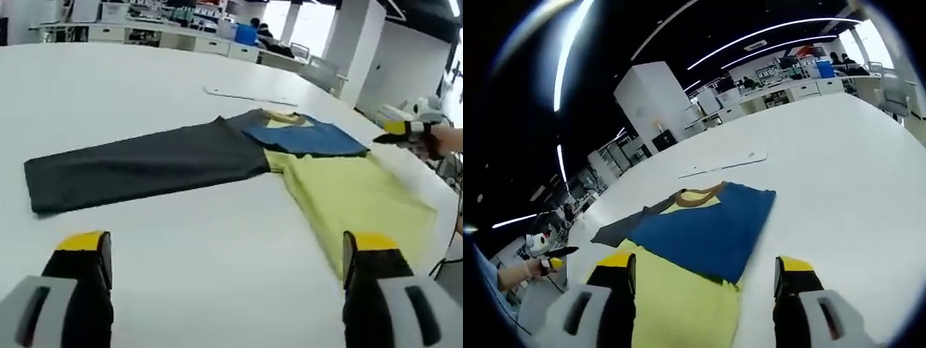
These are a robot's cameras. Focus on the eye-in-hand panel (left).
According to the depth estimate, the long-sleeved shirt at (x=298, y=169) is 313 mm from the camera.
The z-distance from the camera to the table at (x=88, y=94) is 347 mm.
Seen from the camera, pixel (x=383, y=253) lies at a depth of 79 mm.
